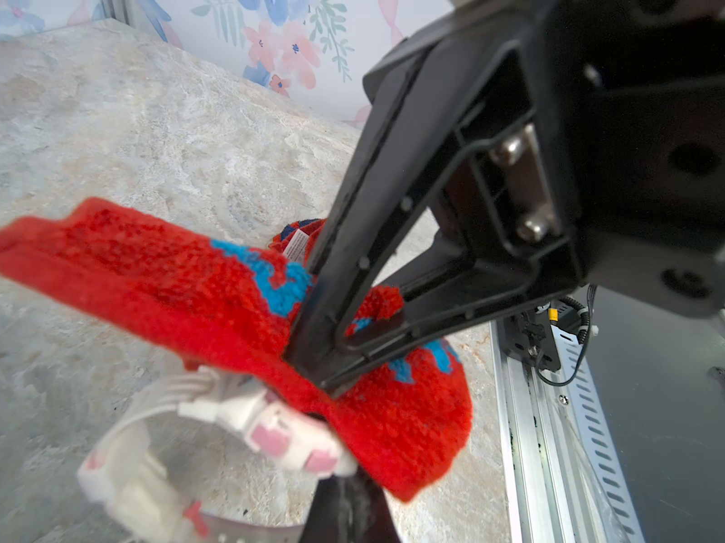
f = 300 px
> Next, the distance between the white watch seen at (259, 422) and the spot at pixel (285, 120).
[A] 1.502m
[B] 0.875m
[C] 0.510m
C
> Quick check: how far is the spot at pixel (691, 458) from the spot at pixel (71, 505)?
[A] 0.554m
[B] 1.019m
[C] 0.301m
A
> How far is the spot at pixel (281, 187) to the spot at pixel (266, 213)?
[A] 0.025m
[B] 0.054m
B
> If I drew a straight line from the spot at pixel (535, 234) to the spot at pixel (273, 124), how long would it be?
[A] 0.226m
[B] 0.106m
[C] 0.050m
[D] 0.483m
D
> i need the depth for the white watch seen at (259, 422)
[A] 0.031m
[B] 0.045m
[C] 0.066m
C
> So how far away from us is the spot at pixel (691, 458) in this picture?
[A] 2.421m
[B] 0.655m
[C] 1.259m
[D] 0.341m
D
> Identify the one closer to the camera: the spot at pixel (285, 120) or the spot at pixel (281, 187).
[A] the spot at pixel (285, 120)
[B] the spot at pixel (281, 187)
B
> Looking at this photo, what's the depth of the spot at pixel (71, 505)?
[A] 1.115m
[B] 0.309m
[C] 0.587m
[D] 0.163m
D
